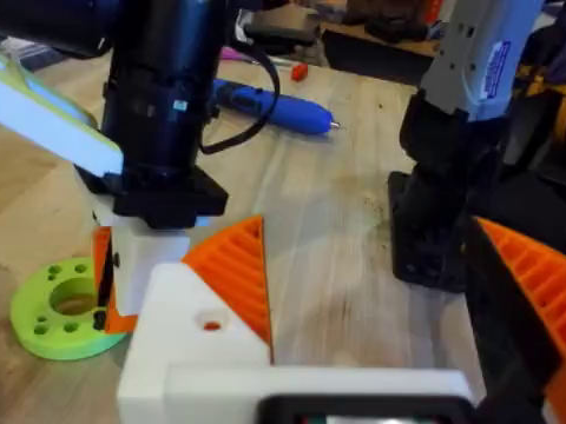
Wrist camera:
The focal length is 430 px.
Estimate how far from the lens the point at <28, 236> is.
Options: 18.2 centimeters | 81.0 centimeters | 38.4 centimeters | 8.6 centimeters
-> 38.4 centimeters
I want to know how far the point at <122, 246> is from the camera.
Options: 43.4 centimeters | 23.8 centimeters
-> 23.8 centimeters
From the camera's point of view, is the point at <104, 170> more than 10 centimeters away?
Options: No | Yes
-> Yes
Could you check which is nearer to the camera, the point at <373, 59> or the point at <317, 312>?
Options: the point at <373, 59> | the point at <317, 312>
-> the point at <317, 312>
How far back from the lens is the point at <182, 24>?
Options: 37.4 centimeters | 20.6 centimeters
-> 20.6 centimeters
